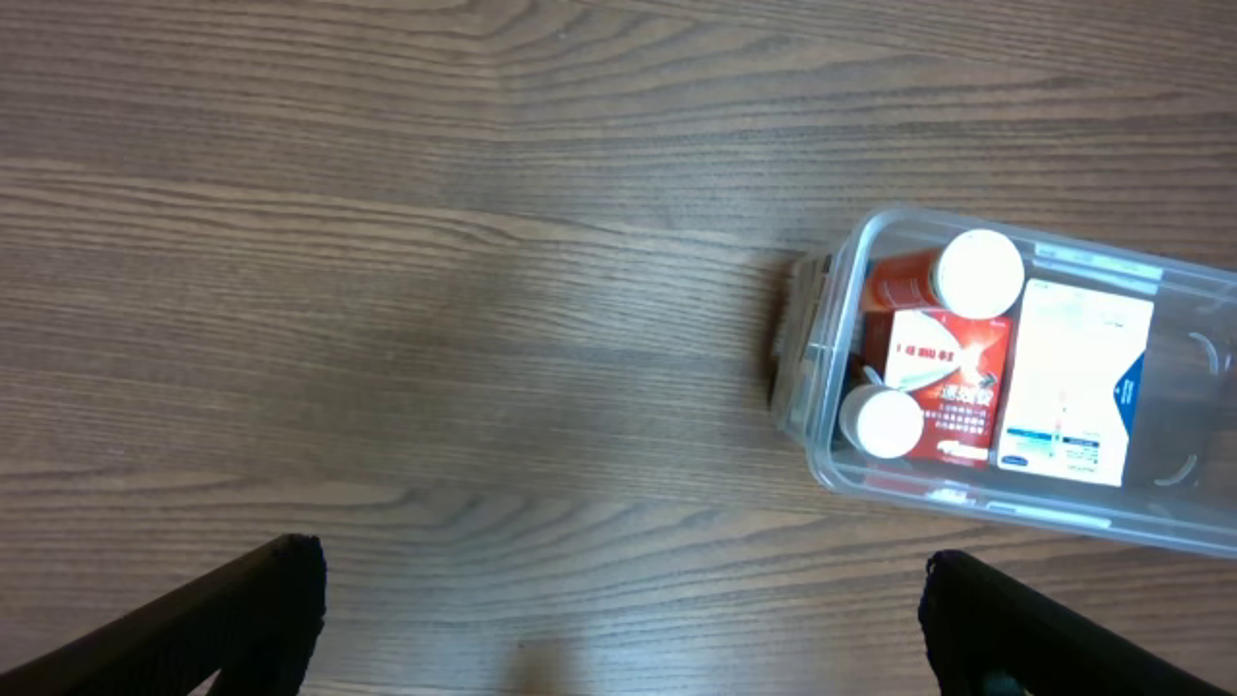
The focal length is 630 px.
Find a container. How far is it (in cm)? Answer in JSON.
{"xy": [1191, 451], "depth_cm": 40.8}
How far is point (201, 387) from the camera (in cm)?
34.9
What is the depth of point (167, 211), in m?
0.34
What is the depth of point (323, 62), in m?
0.34
